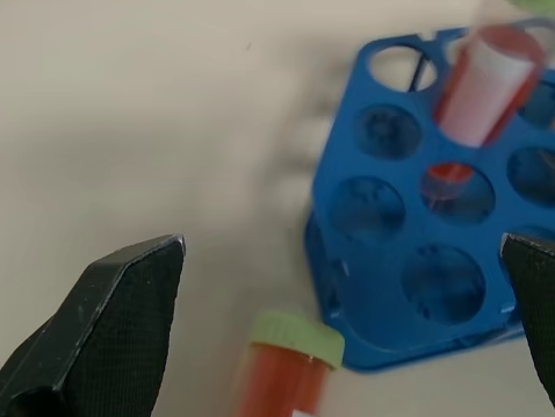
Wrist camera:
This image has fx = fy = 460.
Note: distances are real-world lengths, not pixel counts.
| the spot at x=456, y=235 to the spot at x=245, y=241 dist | 8.9 centimeters |
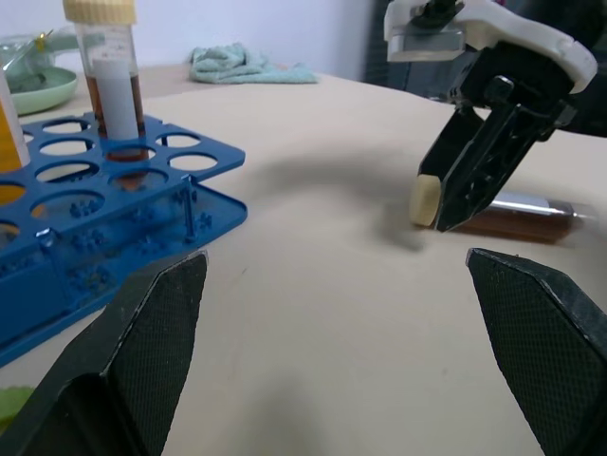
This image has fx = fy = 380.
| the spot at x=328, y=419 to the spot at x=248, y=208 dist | 14.7 centimeters |
